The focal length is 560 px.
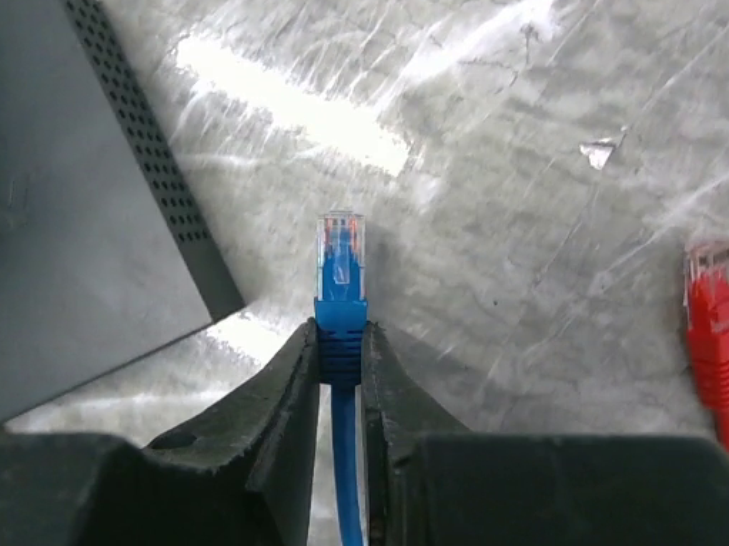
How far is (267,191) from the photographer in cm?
16.0

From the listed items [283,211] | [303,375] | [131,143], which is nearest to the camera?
[303,375]

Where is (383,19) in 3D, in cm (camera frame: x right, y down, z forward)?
(0.5, -6.9, 15.2)

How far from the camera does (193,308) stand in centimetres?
14.0

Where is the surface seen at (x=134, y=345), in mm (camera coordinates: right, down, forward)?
(-59, 19, 143)

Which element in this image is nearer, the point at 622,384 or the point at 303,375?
the point at 303,375

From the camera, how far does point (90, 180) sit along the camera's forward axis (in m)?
0.140

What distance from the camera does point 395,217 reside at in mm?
157

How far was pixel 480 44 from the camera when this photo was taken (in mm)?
150

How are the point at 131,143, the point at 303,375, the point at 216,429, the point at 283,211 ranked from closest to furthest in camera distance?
the point at 216,429 < the point at 303,375 < the point at 131,143 < the point at 283,211

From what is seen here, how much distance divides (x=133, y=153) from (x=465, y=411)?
0.113m

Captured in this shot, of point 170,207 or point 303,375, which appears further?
point 170,207

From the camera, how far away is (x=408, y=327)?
160 millimetres

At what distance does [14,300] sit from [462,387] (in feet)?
0.405

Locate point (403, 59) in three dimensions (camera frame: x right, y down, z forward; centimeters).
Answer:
(1.0, -5.8, 15.2)

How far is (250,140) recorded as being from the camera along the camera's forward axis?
15.9 cm

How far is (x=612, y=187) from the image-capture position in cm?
15.0

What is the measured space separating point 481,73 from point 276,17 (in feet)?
0.193

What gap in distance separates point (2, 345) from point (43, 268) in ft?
0.081

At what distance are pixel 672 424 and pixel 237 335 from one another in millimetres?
126

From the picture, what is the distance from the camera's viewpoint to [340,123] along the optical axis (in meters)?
0.156

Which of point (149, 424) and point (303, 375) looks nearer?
point (303, 375)

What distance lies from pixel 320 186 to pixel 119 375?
0.280 ft
